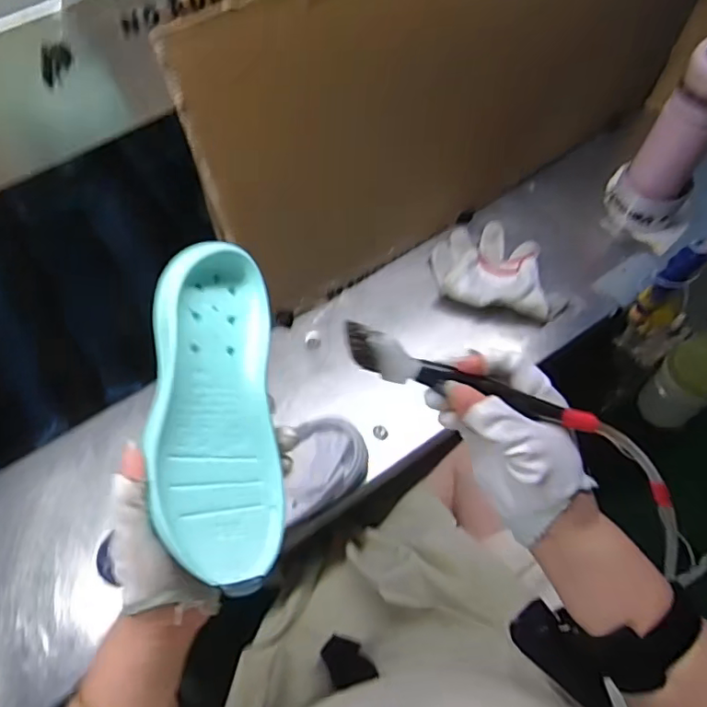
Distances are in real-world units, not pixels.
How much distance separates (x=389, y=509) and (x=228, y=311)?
1.222ft

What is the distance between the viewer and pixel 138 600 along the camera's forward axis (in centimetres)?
32.2

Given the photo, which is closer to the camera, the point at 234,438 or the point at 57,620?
the point at 234,438

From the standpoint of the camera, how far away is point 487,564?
55.5cm

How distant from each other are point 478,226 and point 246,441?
47.9 centimetres

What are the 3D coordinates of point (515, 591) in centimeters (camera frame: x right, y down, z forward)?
(14.4, 21.3, 52.7)

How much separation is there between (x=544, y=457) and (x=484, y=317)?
14.04 inches

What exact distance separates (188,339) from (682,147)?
0.573 m

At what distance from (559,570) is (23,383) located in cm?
63.0

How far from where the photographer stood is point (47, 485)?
0.585 meters

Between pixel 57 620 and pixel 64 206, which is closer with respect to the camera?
pixel 57 620

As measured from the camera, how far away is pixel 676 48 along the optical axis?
72.3 centimetres

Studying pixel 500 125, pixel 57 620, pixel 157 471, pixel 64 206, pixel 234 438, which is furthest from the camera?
pixel 64 206

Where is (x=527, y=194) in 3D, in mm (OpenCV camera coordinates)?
(230, -213, 749)

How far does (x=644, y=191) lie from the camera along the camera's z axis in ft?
2.202

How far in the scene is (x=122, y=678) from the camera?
1.075ft

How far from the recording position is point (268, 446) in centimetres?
36.5

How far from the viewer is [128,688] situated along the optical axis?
12.95 inches

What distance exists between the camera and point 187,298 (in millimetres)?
356

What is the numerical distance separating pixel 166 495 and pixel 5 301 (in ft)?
1.883

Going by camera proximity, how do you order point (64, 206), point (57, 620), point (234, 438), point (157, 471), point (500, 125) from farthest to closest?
1. point (64, 206)
2. point (500, 125)
3. point (57, 620)
4. point (234, 438)
5. point (157, 471)

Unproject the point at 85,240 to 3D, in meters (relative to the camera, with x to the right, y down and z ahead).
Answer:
(-0.401, -0.169, 0.803)

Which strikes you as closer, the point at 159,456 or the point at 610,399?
the point at 159,456
